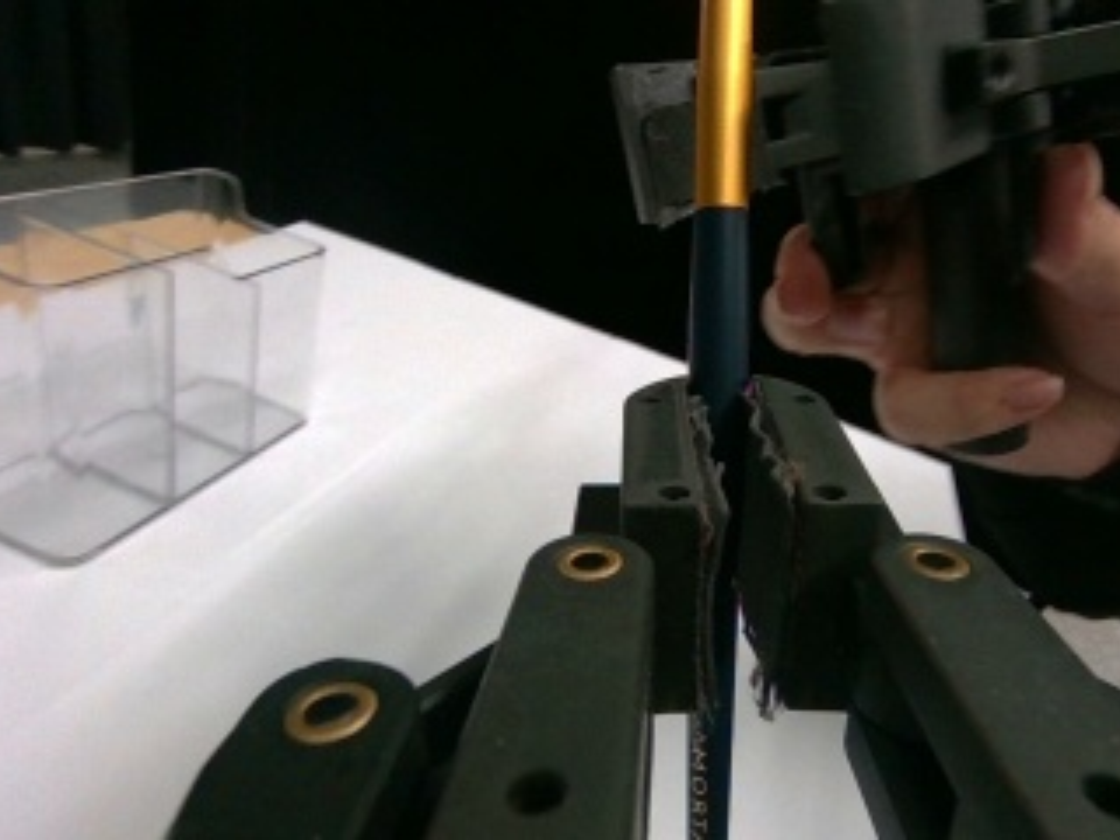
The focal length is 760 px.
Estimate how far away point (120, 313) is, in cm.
23.1
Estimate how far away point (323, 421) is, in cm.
36.2
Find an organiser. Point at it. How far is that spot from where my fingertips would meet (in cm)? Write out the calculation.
Where the fingertips would meet: at (712, 471), depth ≈ 11.4 cm
Organiser: at (113, 302), depth ≈ 22.7 cm
Ahead = object depth − fingertip depth = 22.7 − 11.4 = 11.3 cm
Right of the fingertips ≈ -17.0 cm
Down from the fingertips ≈ -4.3 cm
Straight-line distance = √(ahead² + right² + down²) = √(11.3² + (-17.0)² + (-4.3)²) = 20.9 cm
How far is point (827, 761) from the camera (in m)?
0.28
